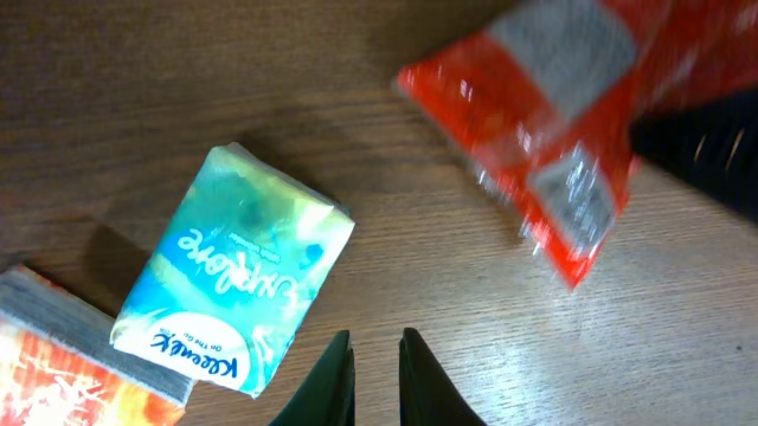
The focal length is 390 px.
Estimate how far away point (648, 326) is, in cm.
20.1
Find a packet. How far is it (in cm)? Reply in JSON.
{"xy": [557, 130], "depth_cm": 15.9}
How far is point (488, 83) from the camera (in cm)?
15.2
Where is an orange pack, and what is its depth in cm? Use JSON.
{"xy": [49, 354], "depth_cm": 11.7}
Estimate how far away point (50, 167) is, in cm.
13.2
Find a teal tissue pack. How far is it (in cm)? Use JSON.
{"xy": [237, 284], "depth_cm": 12.6}
